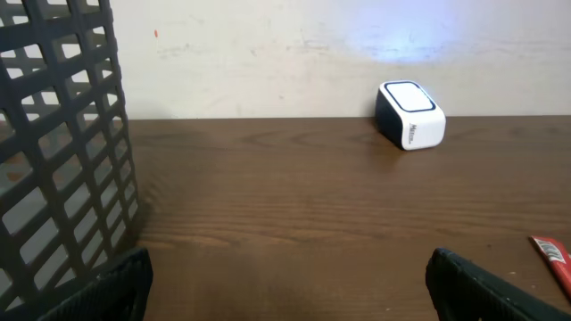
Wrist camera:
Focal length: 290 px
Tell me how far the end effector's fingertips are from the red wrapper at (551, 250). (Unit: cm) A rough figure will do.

37 cm

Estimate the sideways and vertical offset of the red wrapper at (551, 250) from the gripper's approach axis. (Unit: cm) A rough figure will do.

29 cm right; 15 cm down

